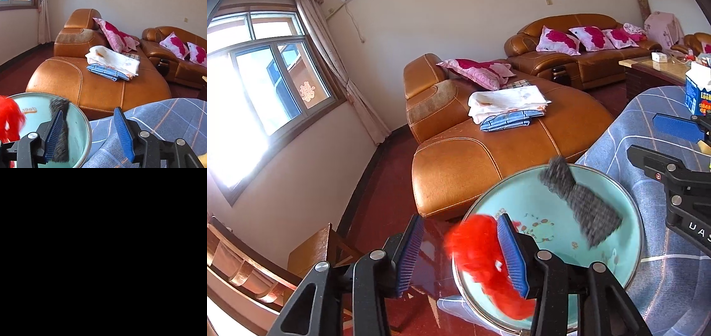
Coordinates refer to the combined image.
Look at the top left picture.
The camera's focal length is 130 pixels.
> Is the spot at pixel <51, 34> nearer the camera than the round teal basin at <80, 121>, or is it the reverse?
round teal basin at <80, 121>
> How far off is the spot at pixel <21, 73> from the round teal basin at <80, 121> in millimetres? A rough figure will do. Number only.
1663
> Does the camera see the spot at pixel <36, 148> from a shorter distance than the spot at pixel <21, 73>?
yes
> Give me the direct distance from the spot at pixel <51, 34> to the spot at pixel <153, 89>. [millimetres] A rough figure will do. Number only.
2385
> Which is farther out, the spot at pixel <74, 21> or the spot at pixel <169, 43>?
spot at pixel <169, 43>
